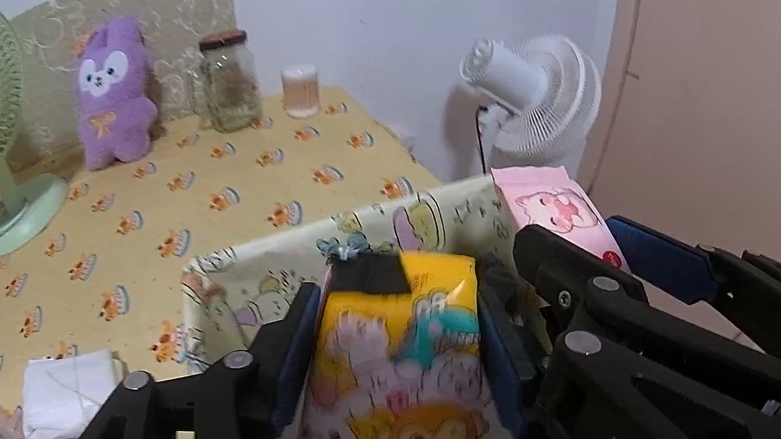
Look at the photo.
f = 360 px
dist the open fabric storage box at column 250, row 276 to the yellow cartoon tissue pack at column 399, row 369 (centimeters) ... 11.1
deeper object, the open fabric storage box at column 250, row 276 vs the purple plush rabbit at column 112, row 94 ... purple plush rabbit
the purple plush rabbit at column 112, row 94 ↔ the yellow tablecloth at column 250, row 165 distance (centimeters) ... 24.4
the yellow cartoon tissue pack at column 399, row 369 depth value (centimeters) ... 8.6
